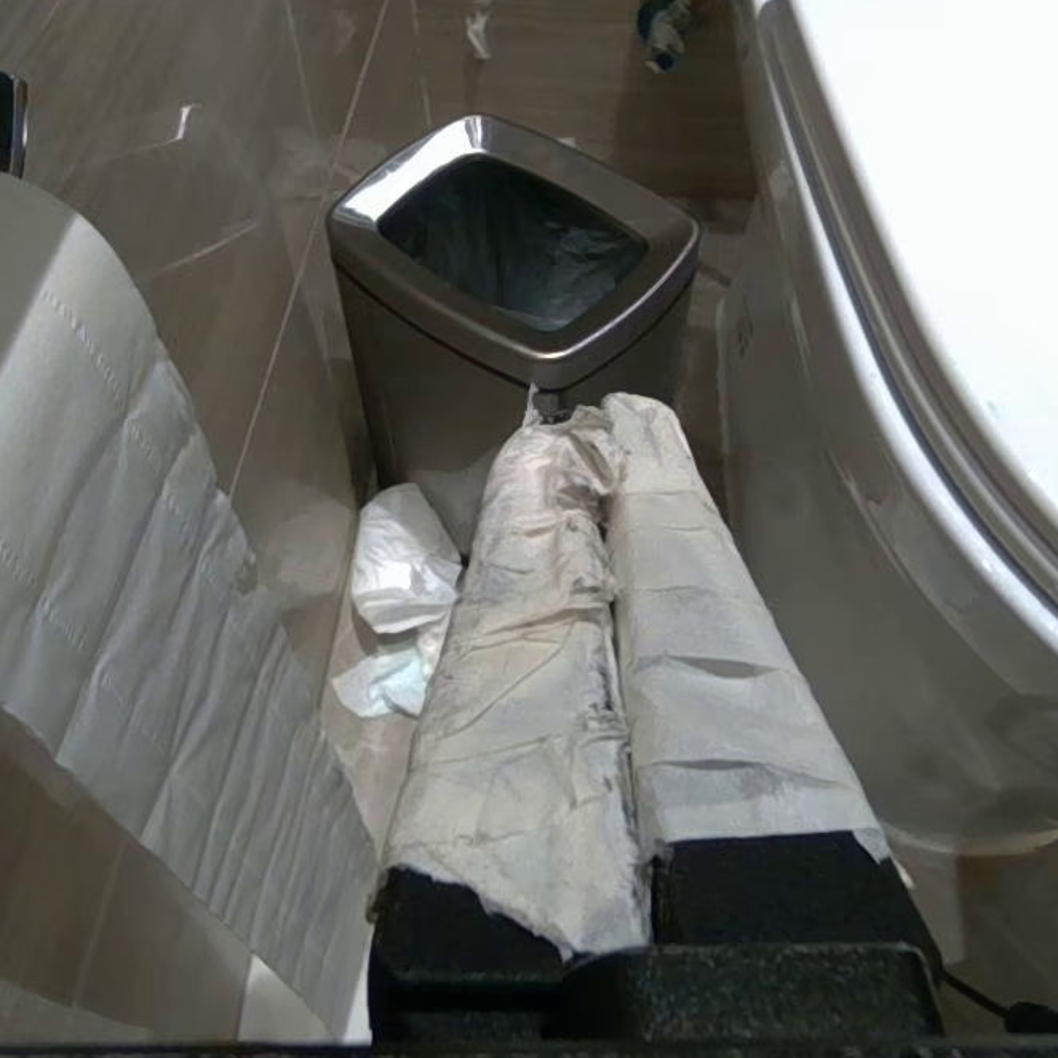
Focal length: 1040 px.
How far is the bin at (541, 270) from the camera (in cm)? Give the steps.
True span ≈ 25.5 cm
Edges: (365, 402), (647, 192)
Span in the image = sqrt((647 - 365)^2 + (402 - 192)^2) = 352 px
Depth = focal length * true span / span in the image = 1040 * 25.5 / 352 = 75.3 cm
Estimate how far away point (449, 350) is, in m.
0.672
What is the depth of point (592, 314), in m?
0.653
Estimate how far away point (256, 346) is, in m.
0.623
